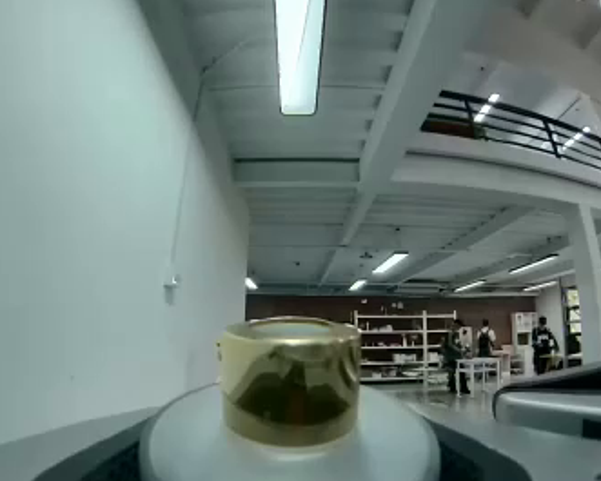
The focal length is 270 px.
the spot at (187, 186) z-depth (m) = 1.35
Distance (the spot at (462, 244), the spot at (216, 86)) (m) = 4.21
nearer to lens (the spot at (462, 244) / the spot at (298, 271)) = spot at (462, 244)
